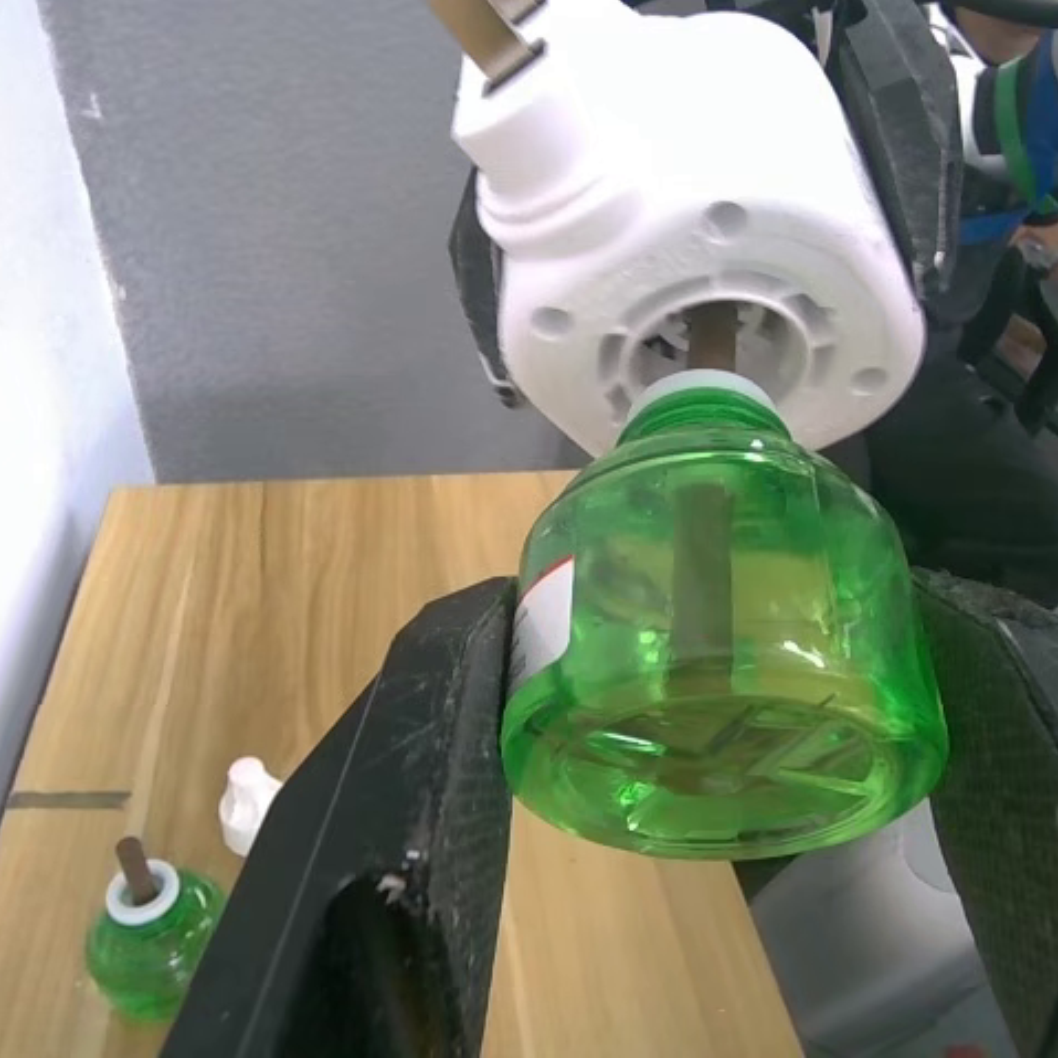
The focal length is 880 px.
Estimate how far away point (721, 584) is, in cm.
7.5
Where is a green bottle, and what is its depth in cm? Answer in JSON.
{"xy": [144, 953], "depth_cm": 27.5}
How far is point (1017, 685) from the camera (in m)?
0.069
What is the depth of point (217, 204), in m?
0.643
